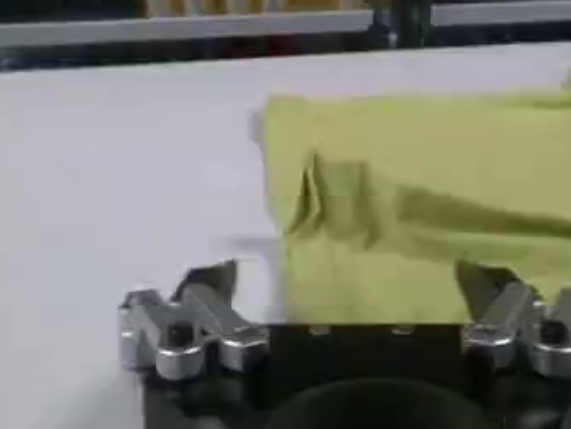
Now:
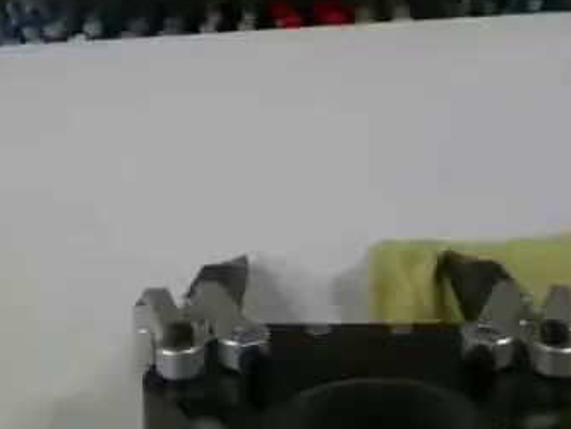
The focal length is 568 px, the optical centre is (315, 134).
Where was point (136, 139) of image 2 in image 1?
[100, 127]
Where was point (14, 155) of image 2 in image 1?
[9, 137]
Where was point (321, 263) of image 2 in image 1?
[222, 188]
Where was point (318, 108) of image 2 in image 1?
[237, 108]
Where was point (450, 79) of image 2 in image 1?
[338, 90]
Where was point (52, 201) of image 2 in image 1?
[38, 161]
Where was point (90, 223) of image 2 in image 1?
[65, 172]
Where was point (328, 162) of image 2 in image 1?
[238, 137]
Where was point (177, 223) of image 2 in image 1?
[127, 171]
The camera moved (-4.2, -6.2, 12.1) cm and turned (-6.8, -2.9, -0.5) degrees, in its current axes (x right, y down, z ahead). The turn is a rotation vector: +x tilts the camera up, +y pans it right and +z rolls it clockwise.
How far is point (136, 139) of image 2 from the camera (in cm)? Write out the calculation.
Match in image 1: (100, 127)
Lens distortion: small
Without the rotation = (100, 127) rotated by (6.8, 2.9, 0.5) degrees = (131, 58)
Disparity in y = 58 - 139 = -81 px
Pixels from centre = 58 - 134 = -76 px
Depth = (focal length * move down - pixels from centre * move ahead) / disparity = (568 * (-6.2) - (-76) * 12.1) / (-81) = (-3521.6 - (-919.6)) / (-81) = -2602 / (-81) = 32.1 cm
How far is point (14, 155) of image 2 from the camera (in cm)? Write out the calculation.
Match in image 1: (9, 137)
Lens distortion: small
Without the rotation = (9, 137) rotated by (6.8, 2.9, 0.5) degrees = (44, 68)
Disparity in y = 68 - 155 = -87 px
Pixels from centre = 68 - 134 = -66 px
Depth = (focal length * move down - pixels from centre * move ahead) / disparity = (568 * (-6.2) - (-66) * 12.1) / (-87) = (-3521.6 - (-798.6)) / (-87) = -2723 / (-87) = 31.3 cm
